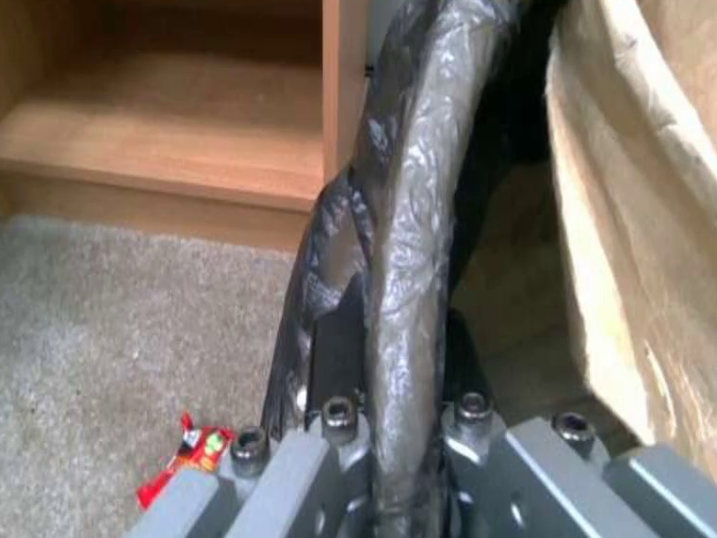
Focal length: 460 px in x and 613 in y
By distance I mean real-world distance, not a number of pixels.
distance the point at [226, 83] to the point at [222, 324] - 24.2 centimetres
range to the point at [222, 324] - 45.0 centimetres
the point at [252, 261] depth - 49.5 centimetres
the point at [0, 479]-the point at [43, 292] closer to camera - the point at [0, 479]
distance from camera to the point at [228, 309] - 45.8 centimetres
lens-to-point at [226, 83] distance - 56.5 centimetres
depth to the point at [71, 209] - 50.8 centimetres
